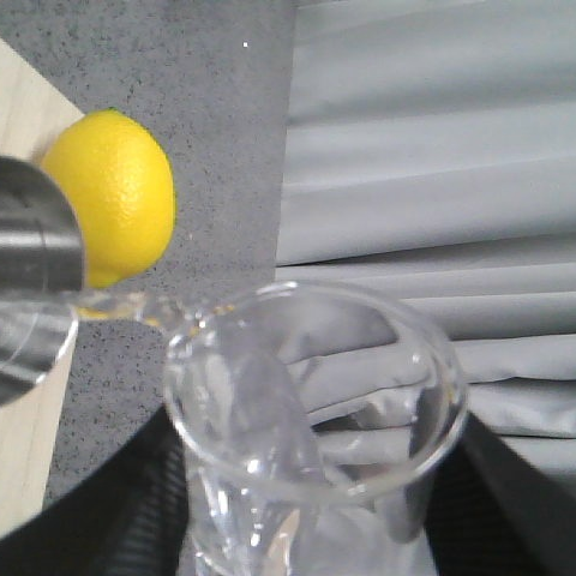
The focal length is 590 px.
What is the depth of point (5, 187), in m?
0.111
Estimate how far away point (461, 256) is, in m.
0.651
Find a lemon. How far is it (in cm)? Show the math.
Pixel: (108, 165)
Opposite edges: (86, 115), (145, 268)
Size in the image = √((145 - 86)² + (268 - 115)²) = 164 px
Real size ≈ 7.8 cm
Distance from the camera = focal length × real size / size in the image = 590 × 7.8 / 164 = 28.1 cm
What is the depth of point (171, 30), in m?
0.477
